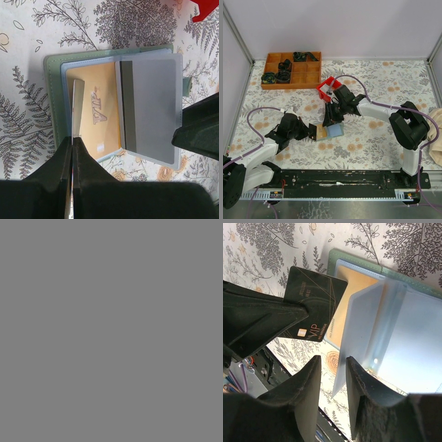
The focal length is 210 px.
Question: Estimate the distance from the camera to the dark grey card at <78, 109>. A rough figure will do.
Answer: 174 mm.

Question: Which lies at a shorter distance from the camera: the red bin at <205, 4> or the spot at <210, 86>?
Answer: The red bin at <205, 4>.

Question: How far does the spot at <23, 78> lie from the point of view of this shot? A rough figure will do.
Answer: 142 mm.

Question: which of the spot at <104, 55> and the spot at <182, 140> does the camera see from farther away
Answer: The spot at <104, 55>.

Question: What's the range from the camera to the spot at <25, 25>? A rough figure will do.
Answer: 135 mm.

Question: Can you tell how far the spot at <89, 169> is from the camera? A rough figure will do.
Answer: 88 mm.

Question: please estimate depth for the spot at <85, 110>
A rough figure will do.
Answer: 181 mm.

